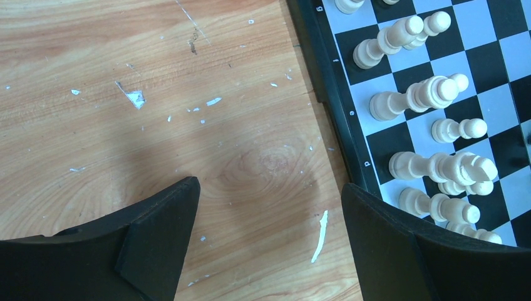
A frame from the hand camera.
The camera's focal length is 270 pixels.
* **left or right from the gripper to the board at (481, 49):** Right
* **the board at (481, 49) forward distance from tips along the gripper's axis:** 4 in
